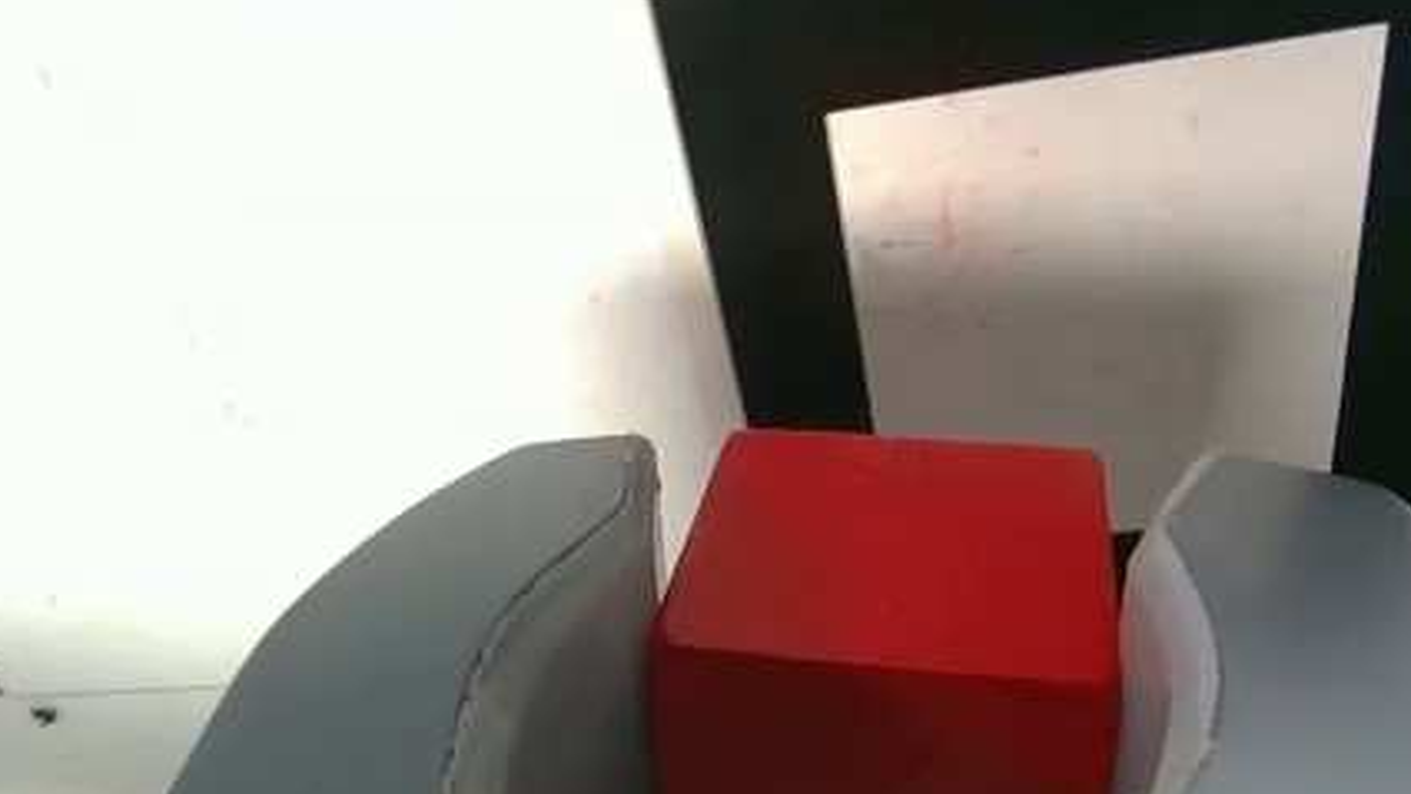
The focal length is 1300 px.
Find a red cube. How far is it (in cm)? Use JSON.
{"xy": [884, 636], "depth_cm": 10.6}
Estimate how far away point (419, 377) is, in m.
0.190
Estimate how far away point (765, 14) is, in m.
0.148
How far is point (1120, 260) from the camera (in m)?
0.162
